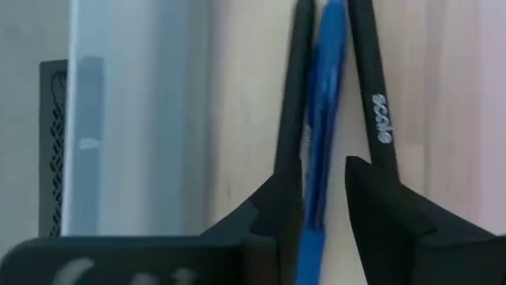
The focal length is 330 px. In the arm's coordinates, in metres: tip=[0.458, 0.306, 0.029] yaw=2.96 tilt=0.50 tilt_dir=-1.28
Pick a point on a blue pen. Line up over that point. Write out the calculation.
Blue pen: pixel (321, 103)
Where the gripper would land: (327, 169)
Offset right in the image ≈ -0.002 m
Offset up in the image ≈ 0.025 m
Image right, in the arm's axes = (cos(yaw), sin(yaw)) = (cos(2.96), sin(2.96)) = (-0.984, 0.181)
Image up, in the arm's axes = (-sin(yaw), cos(yaw)) = (-0.181, -0.984)
Move = offset right × image right + offset up × image up = -0.002 × (-0.984, 0.181) + 0.025 × (-0.181, -0.984) = (-0.003, -0.025) m
New position = tip + move = (0.458, 0.306) + (-0.003, -0.025) = (0.455, 0.281) m
Length of the move = √((-0.003)² + (-0.025)²) = 0.025 m
Lined up before the move (within 0.02 m)? 0.025 ≥ 0.02, so no
